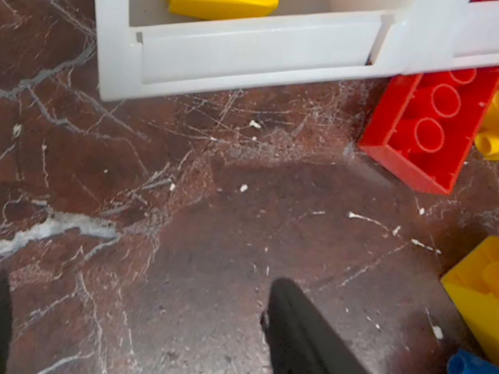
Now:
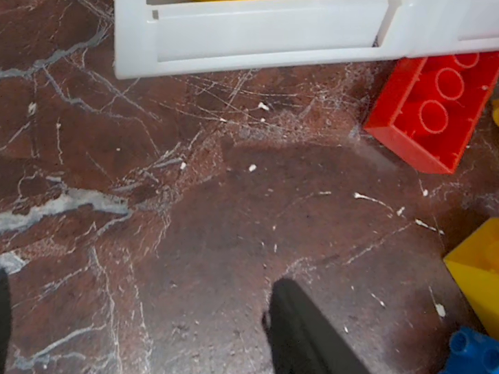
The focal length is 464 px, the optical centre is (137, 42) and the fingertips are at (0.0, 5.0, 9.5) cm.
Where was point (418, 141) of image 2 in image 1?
[413, 160]
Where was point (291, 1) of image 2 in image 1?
[280, 21]
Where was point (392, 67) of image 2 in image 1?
[387, 83]
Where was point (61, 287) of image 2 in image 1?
[47, 314]
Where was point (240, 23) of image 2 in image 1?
[227, 44]
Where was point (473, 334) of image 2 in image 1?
[471, 358]
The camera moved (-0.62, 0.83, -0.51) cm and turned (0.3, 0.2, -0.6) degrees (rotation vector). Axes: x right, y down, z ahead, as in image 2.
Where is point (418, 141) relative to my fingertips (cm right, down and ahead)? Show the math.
In image 1: (413, 160)
Lens distortion: small
With the camera's turn undone = (413, 160) rotated by (-0.3, -0.2, 0.6) degrees = (410, 165)
Shift in y = 165 − 141 = 24 px
Pixels from centre = 165 − 42 = 123 px
Depth = (focal length × move down − pixels from centre × move ahead) / shift = (464 × 0.83 − 123 × (-0.51)) / 24 = (385.12 − (-62.73)) / 24 = 447.85 / 24 = 18.7 cm
Right of the camera ≈ 11.4 cm
Down from the camera ≈ 3.8 cm
From the fingertips = (right, down, depth) − fingertips = (11.4, 3.8, 18.7) − (0.0, 5.0, 9.5) = (11.4, -1.2, 9.2) cm
Between the fingers? no
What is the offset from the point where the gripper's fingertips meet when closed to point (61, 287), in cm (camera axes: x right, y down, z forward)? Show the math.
In image 1: (47, 314)
Lens distortion: small
With the camera's turn undone = (47, 314) rotated by (-0.3, -0.2, 0.6) degrees = (42, 316)
Shift in y = 316 − 287 = 29 px
Pixels from centre = 316 − 42 = 274 px
Depth = (focal length × move down − pixels from centre × move ahead) / shift = (464 × 0.83 − 274 × (-0.51)) / 29 = (385.12 − (-139.74)) / 29 = 524.86 / 29 = 18.1 cm
Right of the camera ≈ -3.0 cm
Down from the camera ≈ 9.0 cm
From the fingertips = (right, down, depth) − fingertips = (-3.0, 9.0, 18.1) − (0.0, 5.0, 9.5) = (-3.0, 4.0, 8.6) cm
Between the fingers? no
